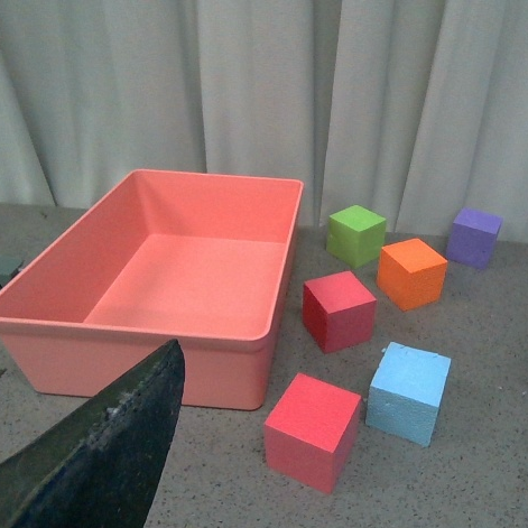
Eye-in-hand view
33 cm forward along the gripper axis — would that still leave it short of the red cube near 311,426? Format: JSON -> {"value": false}
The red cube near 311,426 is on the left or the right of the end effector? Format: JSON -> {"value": "left"}
